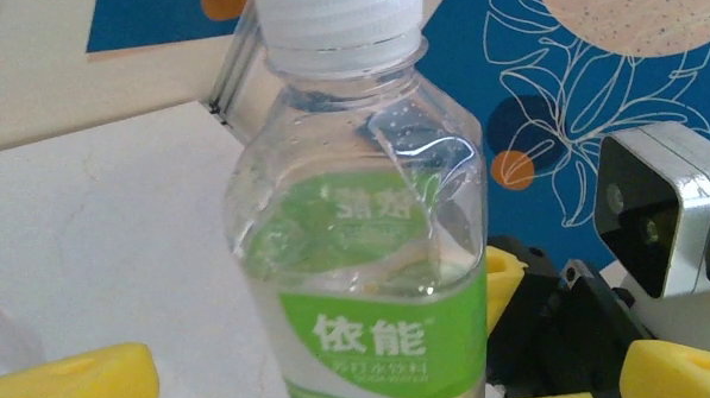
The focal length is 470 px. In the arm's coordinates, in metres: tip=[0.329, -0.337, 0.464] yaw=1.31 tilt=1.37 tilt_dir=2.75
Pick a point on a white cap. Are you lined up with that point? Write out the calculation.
White cap: pixel (339, 7)
Spot straight below the gripper: below the image
Offset right in the image ≈ -0.036 m
Offset up in the image ≈ 0.049 m
Image right, in the arm's axes = (cos(yaw), sin(yaw)) = (cos(1.31), sin(1.31)) = (0.258, 0.966)
Image up, in the arm's axes = (-sin(yaw), cos(yaw)) = (-0.966, 0.258)
Move = offset right × image right + offset up × image up = -0.036 × (0.258, 0.966) + 0.049 × (-0.966, 0.258) = (-0.057, -0.022) m
Target = tip + move = (0.329, -0.337) + (-0.057, -0.022) = (0.272, -0.359) m
Length of the move = √((-0.057)² + (-0.022)²) = 0.061 m
Lined up (within 0.02 m)? 0.061 ≥ 0.02, so no
